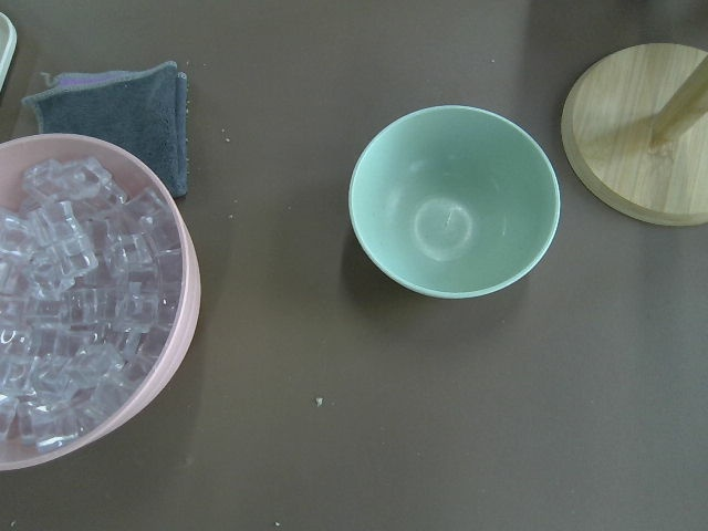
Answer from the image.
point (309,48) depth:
44 cm
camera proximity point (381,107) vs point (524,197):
point (524,197)
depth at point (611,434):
34 cm
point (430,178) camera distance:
38 cm
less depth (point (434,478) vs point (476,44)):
point (434,478)
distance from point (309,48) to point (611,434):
38 cm
